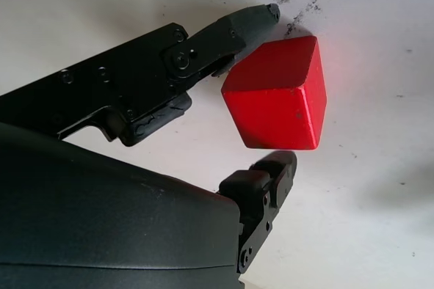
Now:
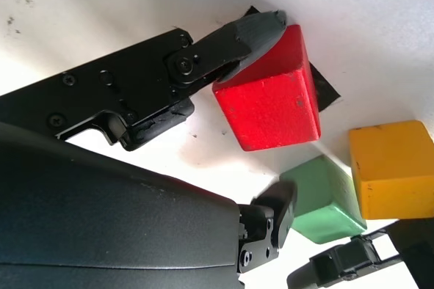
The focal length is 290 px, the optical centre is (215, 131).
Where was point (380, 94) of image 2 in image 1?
out of view
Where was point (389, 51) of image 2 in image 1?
out of view
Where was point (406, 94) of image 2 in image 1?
out of view
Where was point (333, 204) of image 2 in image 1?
out of view
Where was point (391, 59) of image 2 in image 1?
out of view
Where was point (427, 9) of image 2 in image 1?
out of view
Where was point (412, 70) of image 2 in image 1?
out of view
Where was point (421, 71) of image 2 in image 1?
out of view
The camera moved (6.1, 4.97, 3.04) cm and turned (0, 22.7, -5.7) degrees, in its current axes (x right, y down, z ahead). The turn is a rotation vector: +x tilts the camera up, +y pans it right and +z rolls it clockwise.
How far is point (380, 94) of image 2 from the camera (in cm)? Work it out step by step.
Match in image 1: out of view, so can't triangulate
Depth by eye ≈ 16.4 cm
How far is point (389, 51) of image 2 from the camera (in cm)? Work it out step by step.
Match in image 1: out of view, so can't triangulate
Depth by eye ≈ 14.7 cm
